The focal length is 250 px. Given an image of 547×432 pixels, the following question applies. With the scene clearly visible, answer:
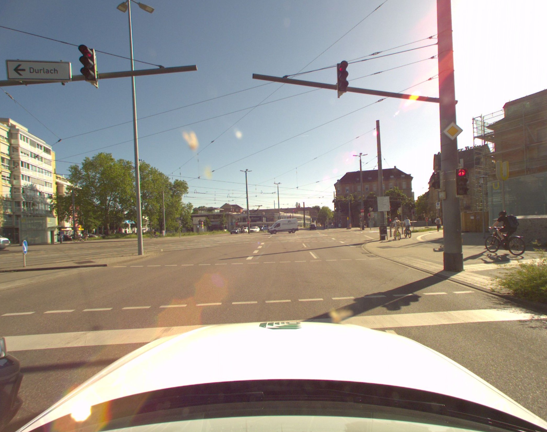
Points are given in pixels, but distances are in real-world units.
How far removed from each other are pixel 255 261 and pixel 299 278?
418 centimetres

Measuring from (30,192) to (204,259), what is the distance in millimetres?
64320

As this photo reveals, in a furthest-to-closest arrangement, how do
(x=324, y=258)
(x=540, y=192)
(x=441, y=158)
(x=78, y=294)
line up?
(x=540, y=192)
(x=324, y=258)
(x=441, y=158)
(x=78, y=294)

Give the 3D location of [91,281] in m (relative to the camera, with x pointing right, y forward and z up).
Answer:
(-5.50, 7.65, -1.95)

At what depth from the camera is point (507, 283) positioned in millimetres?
5053

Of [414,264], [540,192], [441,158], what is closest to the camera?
[441,158]

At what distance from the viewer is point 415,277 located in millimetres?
7099

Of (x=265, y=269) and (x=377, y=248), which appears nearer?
(x=265, y=269)

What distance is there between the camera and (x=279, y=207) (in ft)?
253

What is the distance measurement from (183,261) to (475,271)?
11.0 meters

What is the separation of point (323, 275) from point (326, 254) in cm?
566

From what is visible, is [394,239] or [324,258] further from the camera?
[394,239]

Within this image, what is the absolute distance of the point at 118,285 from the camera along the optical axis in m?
6.93

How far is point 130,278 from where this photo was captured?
7.96 meters

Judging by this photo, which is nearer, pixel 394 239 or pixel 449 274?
pixel 449 274

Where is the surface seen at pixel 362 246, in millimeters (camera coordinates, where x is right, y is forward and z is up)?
(6343, 17784, -2134)

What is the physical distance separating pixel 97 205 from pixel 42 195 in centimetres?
1091

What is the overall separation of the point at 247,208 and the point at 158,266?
148ft

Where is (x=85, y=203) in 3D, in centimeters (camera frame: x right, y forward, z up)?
(-4803, 6531, 295)

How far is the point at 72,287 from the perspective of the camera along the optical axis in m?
6.83

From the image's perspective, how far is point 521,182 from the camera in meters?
17.9

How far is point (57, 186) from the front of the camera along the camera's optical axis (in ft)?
221

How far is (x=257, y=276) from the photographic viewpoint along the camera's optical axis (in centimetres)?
769
